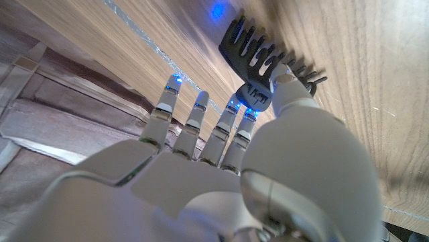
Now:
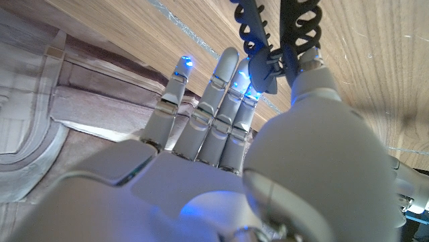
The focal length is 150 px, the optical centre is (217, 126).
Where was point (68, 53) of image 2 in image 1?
[42, 66]
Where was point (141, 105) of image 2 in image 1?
[117, 129]
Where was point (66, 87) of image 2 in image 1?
[29, 101]
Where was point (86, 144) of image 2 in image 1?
[38, 166]
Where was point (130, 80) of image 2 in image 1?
[110, 101]
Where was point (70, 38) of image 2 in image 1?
[50, 52]
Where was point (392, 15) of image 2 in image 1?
[361, 89]
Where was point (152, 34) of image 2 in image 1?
[139, 62]
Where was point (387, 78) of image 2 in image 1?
[360, 140]
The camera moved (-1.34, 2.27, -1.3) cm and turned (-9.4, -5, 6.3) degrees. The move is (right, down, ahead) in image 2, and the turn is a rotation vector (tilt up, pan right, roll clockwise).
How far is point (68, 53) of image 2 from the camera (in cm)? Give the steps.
Match in image 1: (42, 66)
Lens distortion: small, but non-square pixels can throw off triangulation
Depth by eye ≈ 33.1 cm
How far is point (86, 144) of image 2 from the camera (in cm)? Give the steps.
Match in image 1: (38, 166)
Lens distortion: small
Without the rotation = (38, 166) rotated by (9.4, 5, -6.3) degrees = (76, 154)
Shift in x = 76 − 86 = -10 px
Pixels from centre = 76 − 217 = -141 px
Depth = (focal length × move right − pixels from centre × move ahead) / shift = (150 × (-1.34) − (-141) × (-1.3)) / (-10) = (-201 − 183.3) / (-10) = -384.3 / (-10) = 38.4 cm
